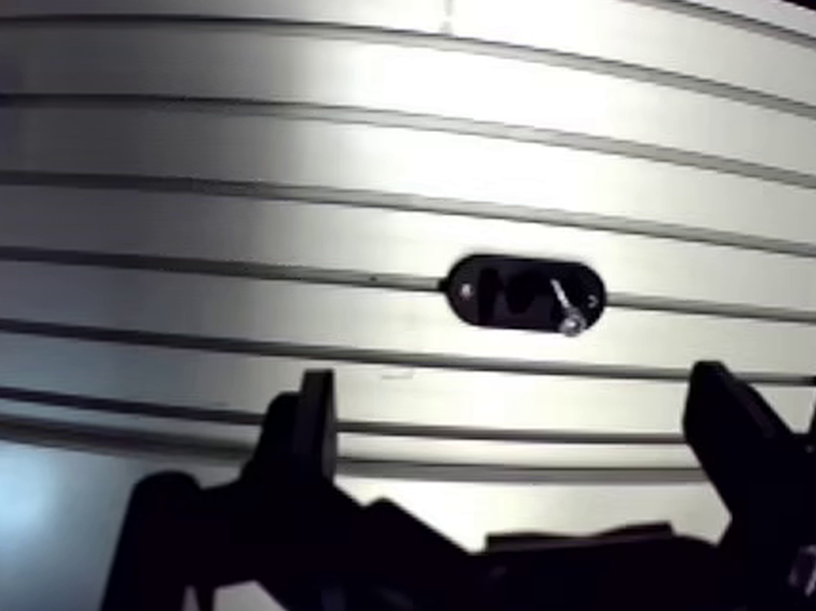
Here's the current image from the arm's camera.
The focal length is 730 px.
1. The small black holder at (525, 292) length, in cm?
Probably 10.7 centimetres.
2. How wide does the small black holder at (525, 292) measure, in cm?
I'd say 4.5 centimetres.
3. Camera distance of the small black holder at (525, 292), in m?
I'd say 0.446 metres.
